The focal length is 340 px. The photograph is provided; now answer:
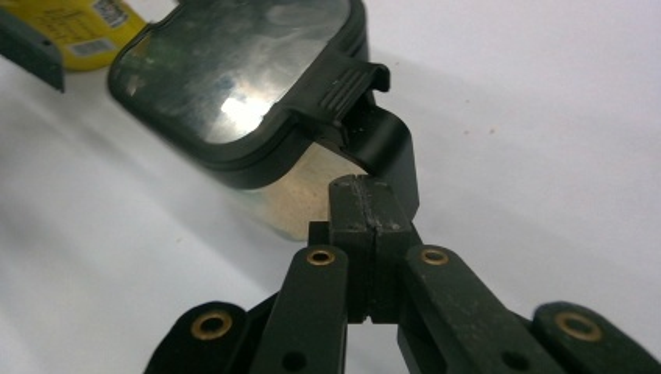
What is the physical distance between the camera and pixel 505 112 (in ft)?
0.57

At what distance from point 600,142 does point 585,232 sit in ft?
0.15

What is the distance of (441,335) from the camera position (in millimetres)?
55

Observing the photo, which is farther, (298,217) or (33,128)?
(33,128)

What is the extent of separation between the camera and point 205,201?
0.19 metres

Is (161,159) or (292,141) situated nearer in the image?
(292,141)

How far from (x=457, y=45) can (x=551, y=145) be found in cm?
8.0

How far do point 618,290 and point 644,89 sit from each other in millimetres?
102

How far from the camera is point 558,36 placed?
0.617ft

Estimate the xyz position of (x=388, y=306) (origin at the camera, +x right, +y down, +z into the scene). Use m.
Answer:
(0.014, 0.028, 0.078)

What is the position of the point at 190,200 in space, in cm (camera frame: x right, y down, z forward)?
(-7.9, 0.8, 19.2)

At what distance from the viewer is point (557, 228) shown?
0.481 ft

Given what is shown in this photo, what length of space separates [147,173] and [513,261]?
204 millimetres

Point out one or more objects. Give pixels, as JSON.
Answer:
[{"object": "dark lid", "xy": [234, 86]}]

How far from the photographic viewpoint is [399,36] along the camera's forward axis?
21.3 cm

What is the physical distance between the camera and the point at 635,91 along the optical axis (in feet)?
0.54

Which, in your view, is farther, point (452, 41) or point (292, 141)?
point (452, 41)

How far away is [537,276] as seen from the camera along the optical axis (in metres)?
0.14
